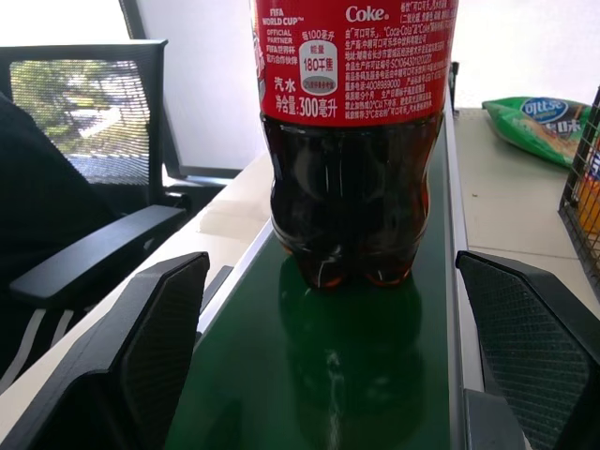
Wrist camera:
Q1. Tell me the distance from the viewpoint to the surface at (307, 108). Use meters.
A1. 0.106

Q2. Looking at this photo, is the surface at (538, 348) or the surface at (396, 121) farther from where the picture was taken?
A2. surface at (396, 121)

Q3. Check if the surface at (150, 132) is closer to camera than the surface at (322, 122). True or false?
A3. False.

